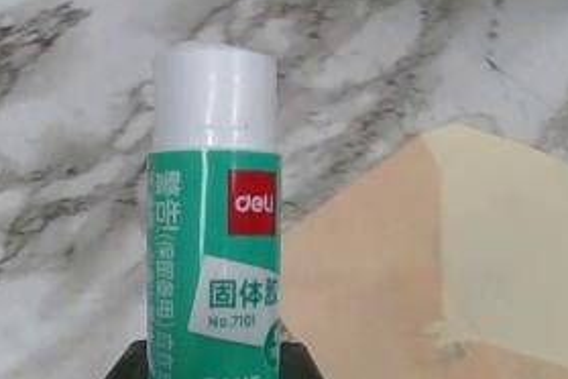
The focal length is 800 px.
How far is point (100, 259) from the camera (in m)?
0.343
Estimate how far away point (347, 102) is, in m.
0.383
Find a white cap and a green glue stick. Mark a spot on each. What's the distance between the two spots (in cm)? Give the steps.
White cap: pixel (214, 86), depth: about 10.8 cm
Green glue stick: pixel (214, 164), depth: about 10.7 cm
Gap in the image plane: about 1.1 cm
Depth gap = 10.8 - 10.7 = 0.1 cm
Straight-line distance = sqrt(gap in the image plane^2 + depth gap^2) = sqrt(1.1^2 + 0.1^2) = 1.1 cm
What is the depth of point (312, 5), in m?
0.391
